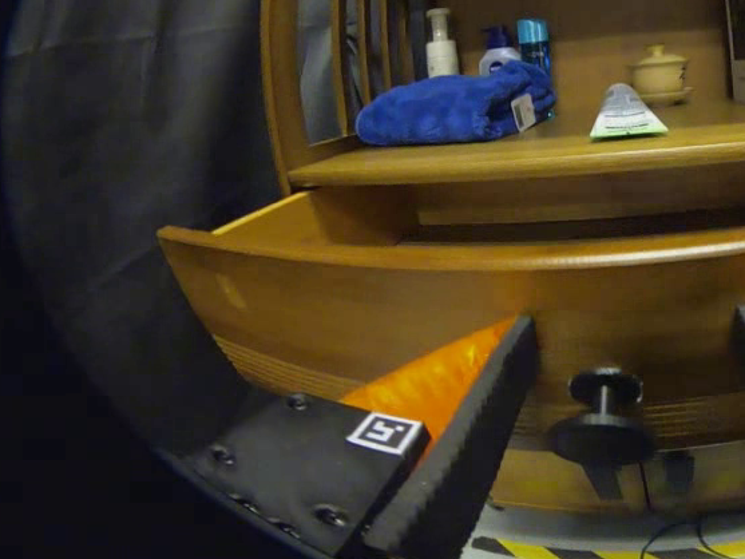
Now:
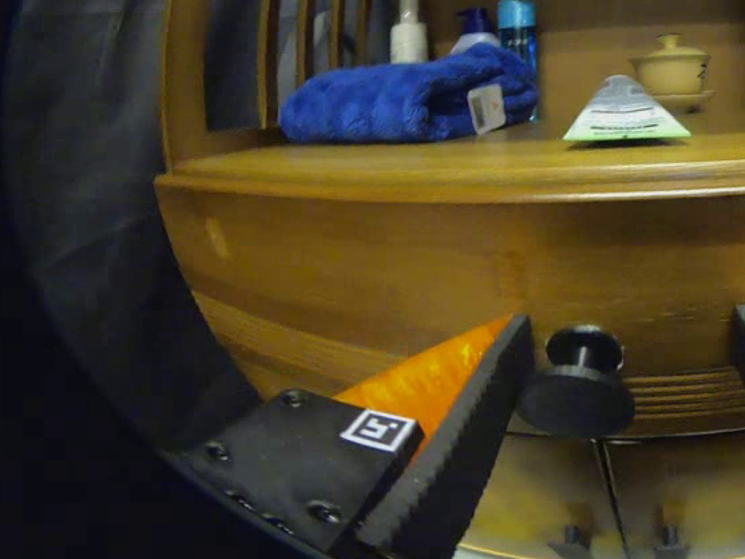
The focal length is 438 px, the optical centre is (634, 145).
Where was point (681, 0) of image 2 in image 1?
[665, 11]
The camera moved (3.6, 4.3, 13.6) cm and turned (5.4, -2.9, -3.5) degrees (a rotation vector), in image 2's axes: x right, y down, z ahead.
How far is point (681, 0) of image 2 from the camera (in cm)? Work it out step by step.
In image 1: (665, 11)
Lens distortion: too large to triangulate
Depth by eye ≈ 54.0 cm
